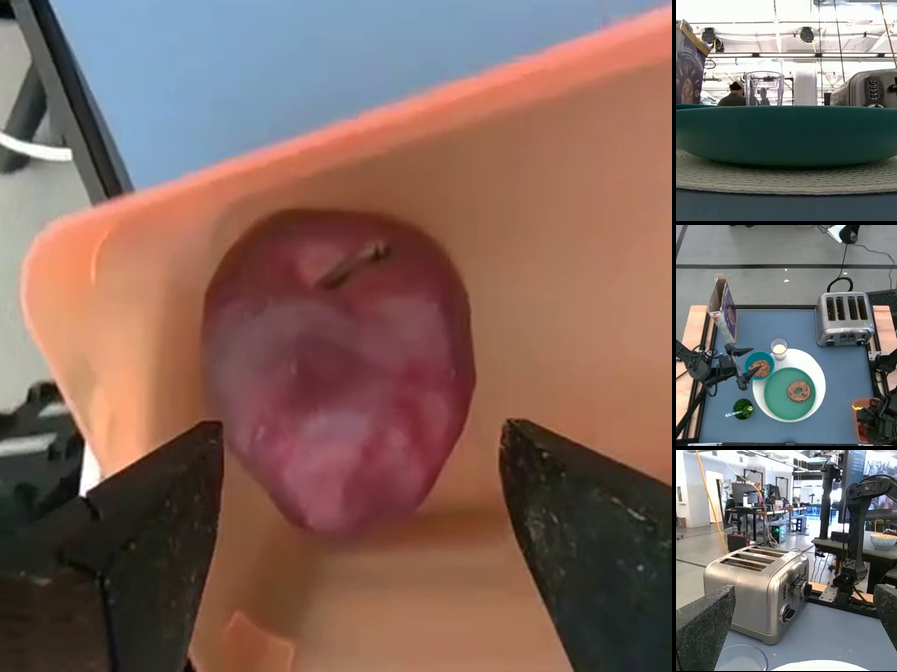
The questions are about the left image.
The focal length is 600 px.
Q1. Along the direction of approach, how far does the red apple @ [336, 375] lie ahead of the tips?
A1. 2.9 cm

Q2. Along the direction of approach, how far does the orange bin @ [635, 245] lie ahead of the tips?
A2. 5.0 cm

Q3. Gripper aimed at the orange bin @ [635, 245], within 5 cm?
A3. no

